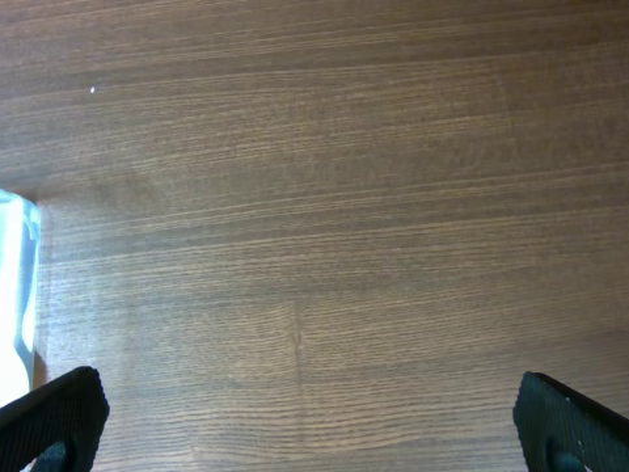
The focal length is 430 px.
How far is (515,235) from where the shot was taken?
295mm

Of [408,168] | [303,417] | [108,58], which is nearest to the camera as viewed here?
[303,417]

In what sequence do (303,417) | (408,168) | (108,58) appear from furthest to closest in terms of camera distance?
(108,58)
(408,168)
(303,417)

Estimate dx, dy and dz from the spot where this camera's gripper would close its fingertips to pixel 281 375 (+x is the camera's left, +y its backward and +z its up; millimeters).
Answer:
(21, -193, -60)

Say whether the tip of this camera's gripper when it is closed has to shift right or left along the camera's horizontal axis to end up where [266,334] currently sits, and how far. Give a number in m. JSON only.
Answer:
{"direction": "left", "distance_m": 0.032}

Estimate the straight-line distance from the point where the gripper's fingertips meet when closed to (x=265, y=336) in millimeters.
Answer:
202

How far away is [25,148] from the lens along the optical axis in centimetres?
31.9

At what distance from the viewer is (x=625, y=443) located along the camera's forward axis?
6.4 cm

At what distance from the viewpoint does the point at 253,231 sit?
0.303m

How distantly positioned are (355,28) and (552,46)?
0.146 m

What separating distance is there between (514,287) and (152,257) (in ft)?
0.830

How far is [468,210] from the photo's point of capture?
0.299 meters

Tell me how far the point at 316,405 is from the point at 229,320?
0.268ft

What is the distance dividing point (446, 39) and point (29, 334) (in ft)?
1.219

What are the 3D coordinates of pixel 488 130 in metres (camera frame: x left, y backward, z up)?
(-0.125, -0.307, 0.076)

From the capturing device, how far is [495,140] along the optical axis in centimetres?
30.5

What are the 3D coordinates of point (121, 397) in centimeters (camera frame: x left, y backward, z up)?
(13.3, -28.9, -11.1)

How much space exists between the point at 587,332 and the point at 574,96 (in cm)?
16.7

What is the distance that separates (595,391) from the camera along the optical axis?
27.8 cm

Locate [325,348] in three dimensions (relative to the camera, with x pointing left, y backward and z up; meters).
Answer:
(-0.008, -0.289, -0.076)

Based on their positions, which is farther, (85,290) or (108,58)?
(108,58)

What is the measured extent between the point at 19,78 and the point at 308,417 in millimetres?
338

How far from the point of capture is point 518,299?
28.9cm

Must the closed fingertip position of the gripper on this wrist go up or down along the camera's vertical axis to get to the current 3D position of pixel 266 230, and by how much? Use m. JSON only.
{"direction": "up", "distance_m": 0.039}

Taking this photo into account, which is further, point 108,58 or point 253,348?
point 108,58

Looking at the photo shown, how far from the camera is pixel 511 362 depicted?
0.283 meters

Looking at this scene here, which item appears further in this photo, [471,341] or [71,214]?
[71,214]
